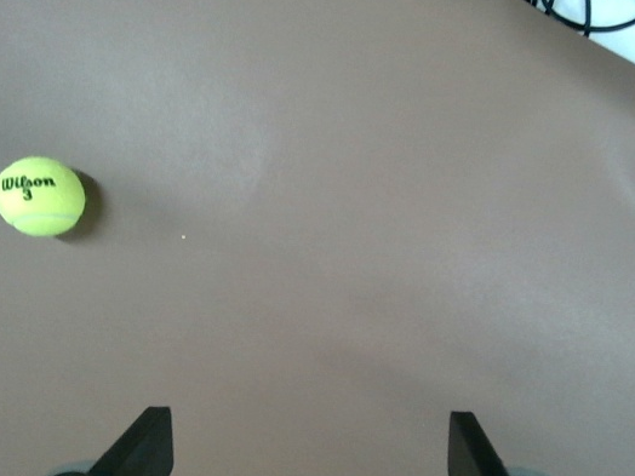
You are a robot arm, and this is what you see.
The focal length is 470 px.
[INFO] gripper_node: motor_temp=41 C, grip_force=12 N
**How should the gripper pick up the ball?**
Center the open fingers over the ball, lower them to either side, and close gently so it doesn't roll away.

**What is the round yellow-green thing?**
It is a tennis ball.

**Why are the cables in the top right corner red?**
The cables in the top right corner are black, not red.

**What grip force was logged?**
The logged grip force was 12 N.

**Give the depth of pixel [408, 34] relative to the camera. (Unit: m) Leave out the unit.**
0.450

**Taking 0.8 m as the threshold, is pixel [365, 135] beyond it from the camera? Write 1 for yes and 0 for no.**
0

